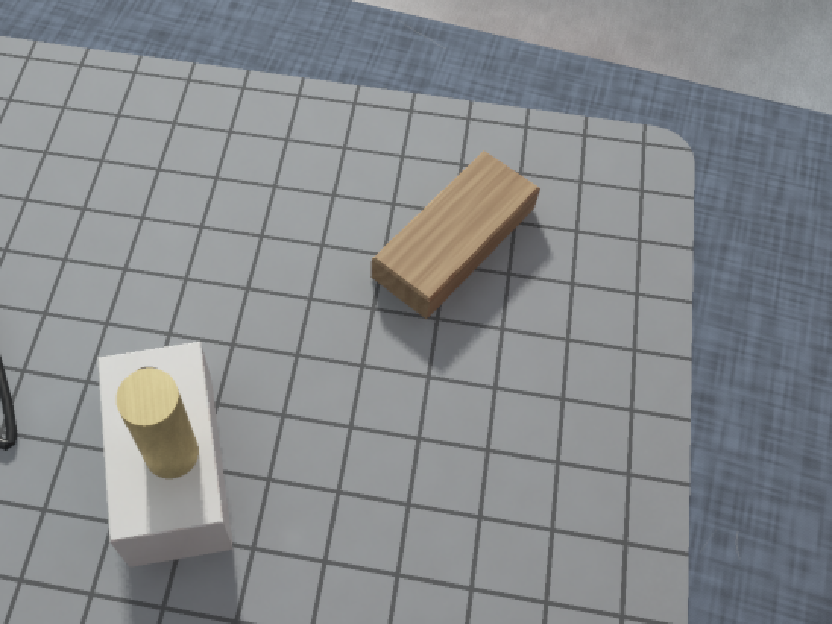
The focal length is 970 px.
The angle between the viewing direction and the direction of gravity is 29°.
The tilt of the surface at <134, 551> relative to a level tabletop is 90°.
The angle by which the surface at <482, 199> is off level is 0°.
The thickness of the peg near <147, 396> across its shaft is 0.7 inches.
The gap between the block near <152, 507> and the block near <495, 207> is 3.1 inches.
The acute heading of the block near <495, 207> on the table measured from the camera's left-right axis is 50°.
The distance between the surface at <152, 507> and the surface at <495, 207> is 7.4 inches.
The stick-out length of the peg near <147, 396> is 1.9 inches.
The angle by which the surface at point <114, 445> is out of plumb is 90°.
